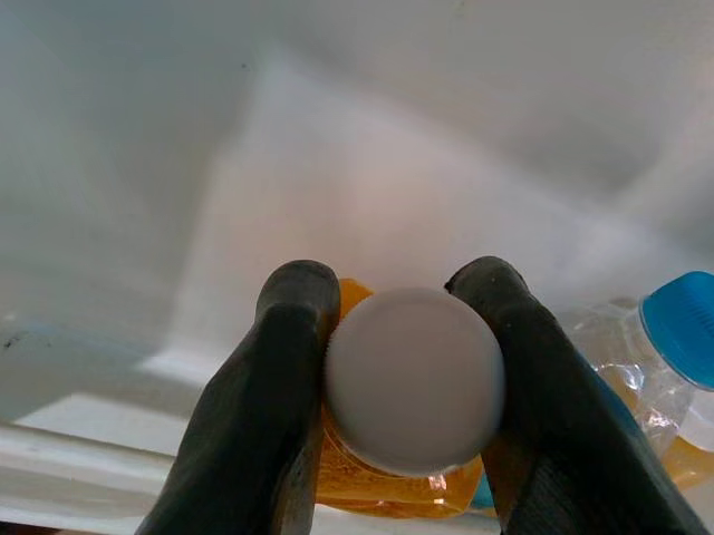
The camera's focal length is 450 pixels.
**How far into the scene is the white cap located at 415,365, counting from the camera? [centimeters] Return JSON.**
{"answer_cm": 6.9}

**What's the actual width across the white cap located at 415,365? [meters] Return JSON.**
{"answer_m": 0.027}

